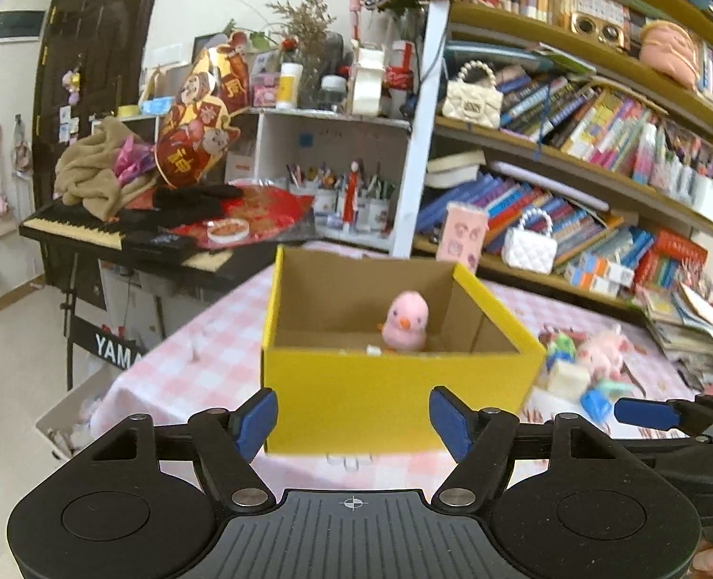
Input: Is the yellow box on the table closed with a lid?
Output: No, it's open
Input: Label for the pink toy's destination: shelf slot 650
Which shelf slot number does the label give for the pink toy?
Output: The label gives shelf slot 650 for the pink toy.
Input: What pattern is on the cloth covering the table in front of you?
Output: Pink and white checks
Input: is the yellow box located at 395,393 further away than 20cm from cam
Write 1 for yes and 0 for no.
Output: 1
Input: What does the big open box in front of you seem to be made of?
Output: It seems to be made of cardboard.
